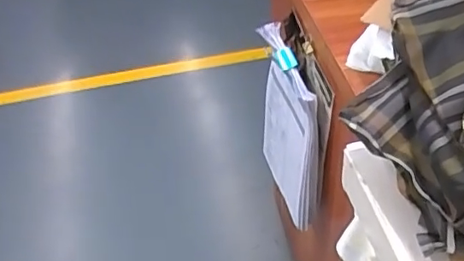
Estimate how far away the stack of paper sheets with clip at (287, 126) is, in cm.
95.2
